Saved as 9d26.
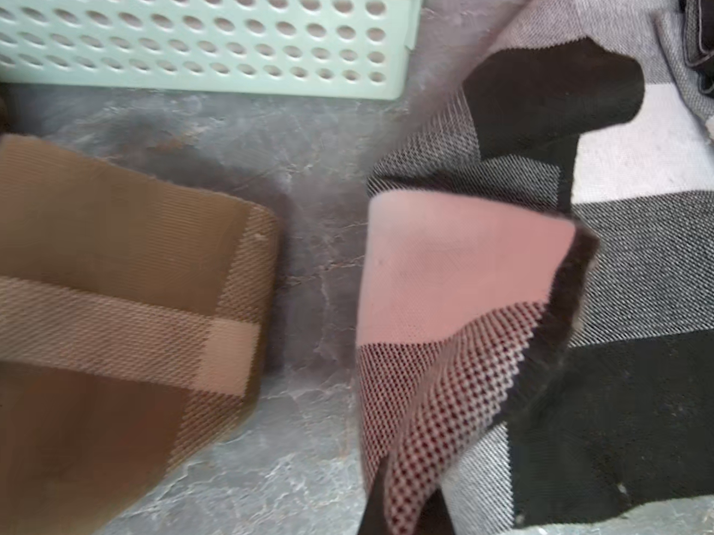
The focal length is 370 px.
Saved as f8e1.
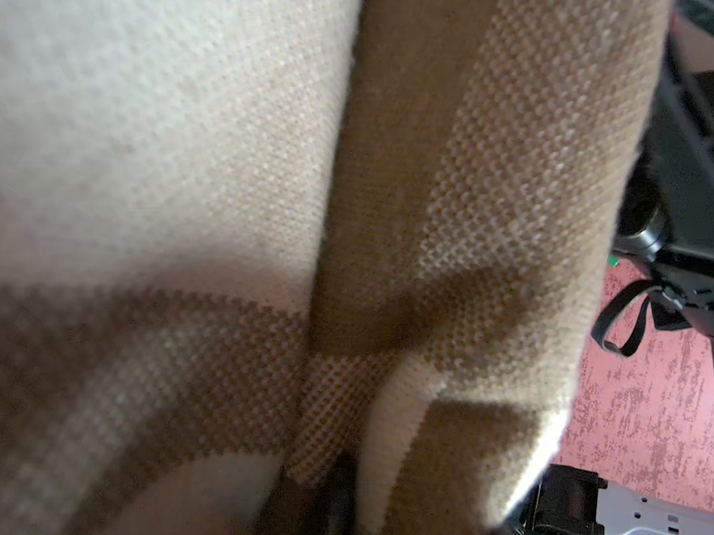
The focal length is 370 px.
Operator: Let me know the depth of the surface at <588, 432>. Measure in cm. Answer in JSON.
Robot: {"result_cm": 65.5}
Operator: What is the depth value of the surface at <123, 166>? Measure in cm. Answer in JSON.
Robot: {"result_cm": 5.2}
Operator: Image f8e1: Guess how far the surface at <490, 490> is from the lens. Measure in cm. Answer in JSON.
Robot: {"result_cm": 6.9}
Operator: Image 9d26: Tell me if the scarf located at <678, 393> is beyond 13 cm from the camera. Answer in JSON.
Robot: {"result": true}
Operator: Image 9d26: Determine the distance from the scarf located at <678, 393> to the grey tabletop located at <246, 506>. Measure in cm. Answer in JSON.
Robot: {"result_cm": 22.4}
